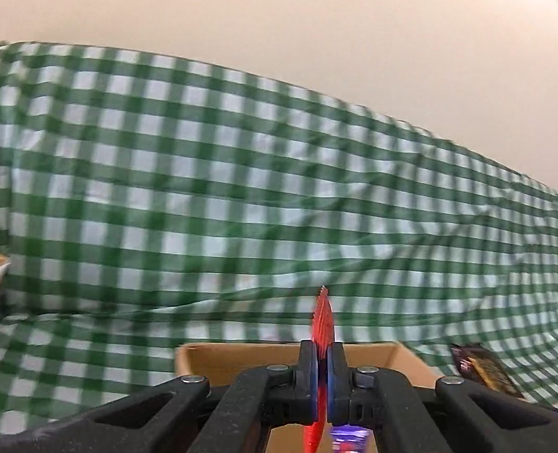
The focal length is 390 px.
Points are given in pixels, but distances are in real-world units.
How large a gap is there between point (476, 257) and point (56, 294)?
858 millimetres

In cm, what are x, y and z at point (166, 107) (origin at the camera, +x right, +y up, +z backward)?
(-17.8, 18.7, -57.6)

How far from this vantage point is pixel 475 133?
0.984 metres

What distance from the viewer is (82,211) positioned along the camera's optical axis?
497 millimetres

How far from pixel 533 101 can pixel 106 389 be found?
53.57 inches

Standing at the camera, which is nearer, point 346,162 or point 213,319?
point 213,319

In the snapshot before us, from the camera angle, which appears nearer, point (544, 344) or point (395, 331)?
point (395, 331)

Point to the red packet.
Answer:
[322, 325]

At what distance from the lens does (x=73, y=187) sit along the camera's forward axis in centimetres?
49.0

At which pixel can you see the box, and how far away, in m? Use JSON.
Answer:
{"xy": [239, 356], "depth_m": 0.389}

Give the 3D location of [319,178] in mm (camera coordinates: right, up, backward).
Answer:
(70, 83, -669)

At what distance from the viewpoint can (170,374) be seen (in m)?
0.498

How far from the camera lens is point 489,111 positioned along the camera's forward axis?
98.4cm

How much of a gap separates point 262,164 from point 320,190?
11.2cm

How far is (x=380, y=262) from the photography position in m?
0.703

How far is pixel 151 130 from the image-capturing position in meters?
0.565

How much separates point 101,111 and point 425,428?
0.595m

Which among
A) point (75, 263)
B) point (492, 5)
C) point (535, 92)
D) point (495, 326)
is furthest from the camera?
point (535, 92)

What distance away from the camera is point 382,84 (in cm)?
85.8
